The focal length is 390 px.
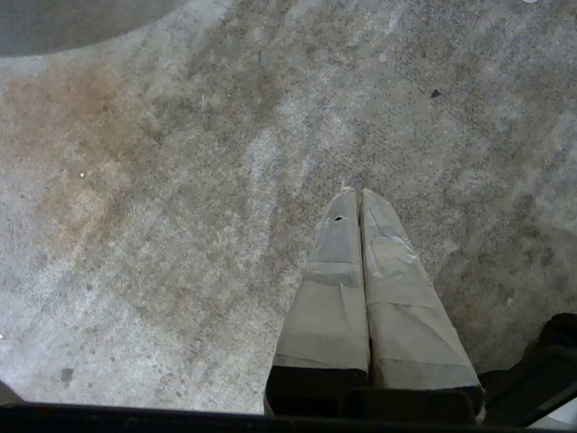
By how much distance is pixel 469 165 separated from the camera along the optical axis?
53.9 centimetres

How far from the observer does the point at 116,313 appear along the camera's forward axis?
60.0 centimetres

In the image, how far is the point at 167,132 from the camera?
1.911ft

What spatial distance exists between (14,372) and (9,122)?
0.376m

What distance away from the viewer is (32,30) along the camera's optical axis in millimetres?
600

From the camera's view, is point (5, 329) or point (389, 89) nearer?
point (389, 89)

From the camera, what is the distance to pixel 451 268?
0.547m

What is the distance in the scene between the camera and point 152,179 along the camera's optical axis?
23.11 inches

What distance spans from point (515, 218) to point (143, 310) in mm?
564

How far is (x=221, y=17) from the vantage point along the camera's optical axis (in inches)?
22.45

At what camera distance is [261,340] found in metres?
0.579

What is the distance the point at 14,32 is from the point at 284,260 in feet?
1.696

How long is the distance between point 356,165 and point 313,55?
0.169 metres

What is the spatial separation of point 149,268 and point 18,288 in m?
0.203

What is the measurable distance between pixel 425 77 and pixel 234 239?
36.0cm

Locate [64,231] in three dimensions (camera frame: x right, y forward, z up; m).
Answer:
(-0.332, 0.604, -0.023)

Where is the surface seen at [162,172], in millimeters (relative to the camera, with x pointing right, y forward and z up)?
(-183, 585, 64)

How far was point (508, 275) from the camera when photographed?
53.9 cm

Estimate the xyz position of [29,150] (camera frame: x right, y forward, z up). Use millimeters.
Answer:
(-381, 605, 97)

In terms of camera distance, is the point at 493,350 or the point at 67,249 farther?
the point at 67,249
